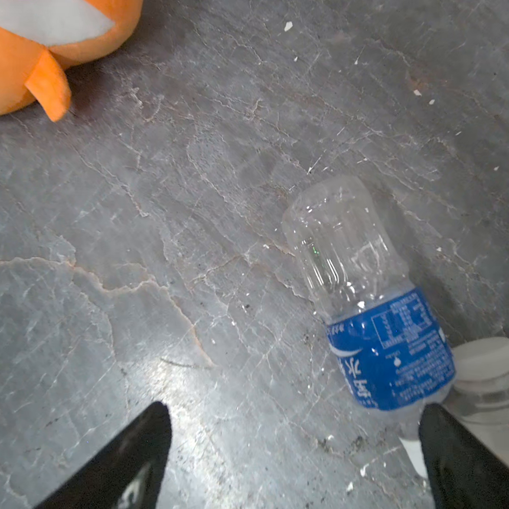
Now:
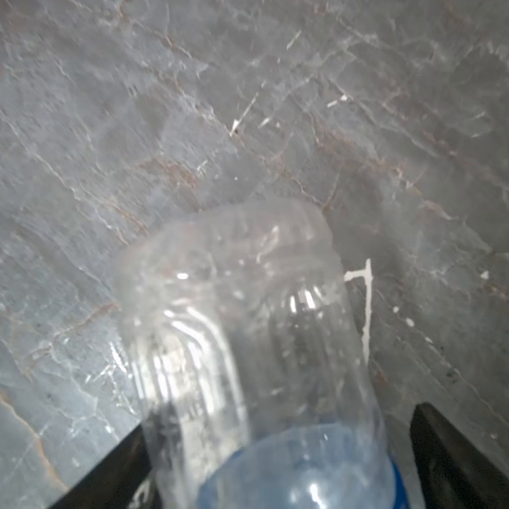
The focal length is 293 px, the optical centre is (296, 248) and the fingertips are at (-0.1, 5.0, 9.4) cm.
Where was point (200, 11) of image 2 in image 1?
[294, 116]
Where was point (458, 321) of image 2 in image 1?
[426, 273]
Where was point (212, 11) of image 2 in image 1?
[300, 116]
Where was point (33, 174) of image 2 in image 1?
[203, 188]
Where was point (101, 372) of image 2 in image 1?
[231, 291]
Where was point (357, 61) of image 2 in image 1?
[372, 143]
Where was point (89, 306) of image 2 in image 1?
[227, 256]
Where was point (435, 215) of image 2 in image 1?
[412, 218]
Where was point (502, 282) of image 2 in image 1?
[448, 253]
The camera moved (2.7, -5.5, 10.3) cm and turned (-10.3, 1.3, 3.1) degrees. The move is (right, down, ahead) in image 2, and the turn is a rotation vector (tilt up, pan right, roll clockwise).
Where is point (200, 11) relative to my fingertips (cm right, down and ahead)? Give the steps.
Same point in image 1: (294, 116)
Lens distortion: small
With the camera's turn undone = (294, 116) rotated by (10.3, -1.3, -3.1) degrees = (277, 47)
Shift in x = 277 − 200 = 77 px
Pixels from centre = 277 − 296 = -19 px
Depth = (focal length × move right − pixels from centre × move ahead) ÷ shift = (293 × 2.7 − (-19) × 10.3) ÷ 77 = (791.1 − (-195.7)) ÷ 77 = 986.8 ÷ 77 = 12.8 cm
Right of the camera ≈ -4.2 cm
Down from the camera ≈ -9.7 cm
Offset = (right, down, depth) − fingertips = (-4.2, -9.7, 12.8) − (-0.1, 5.0, 9.4) = (-4.1, -14.7, 3.4) cm
Is that point where the fingertips would close? no
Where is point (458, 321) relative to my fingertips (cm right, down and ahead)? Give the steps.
Same point in image 1: (426, 273)
Lens distortion: small
With the camera's turn undone = (426, 273) rotated by (10.3, -1.3, -3.1) degrees = (418, 213)
Shift in y = 213 − 321 = -108 px
Pixels from centre = 213 − 248 = -35 px
Depth = (focal length × move down − pixels from centre × move ahead) ÷ shift = (293 × (-5.5) − (-35) × 10.3) ÷ (-108) = (-1611.5 − (-360.5)) ÷ (-108) = -1251 ÷ (-108) = 11.6 cm
Right of the camera ≈ 6.5 cm
Down from the camera ≈ 2.7 cm
Offset = (right, down, depth) − fingertips = (6.5, 2.7, 11.6) − (-0.1, 5.0, 9.4) = (6.6, -2.3, 2.2) cm
Is that point where the fingertips would close? no
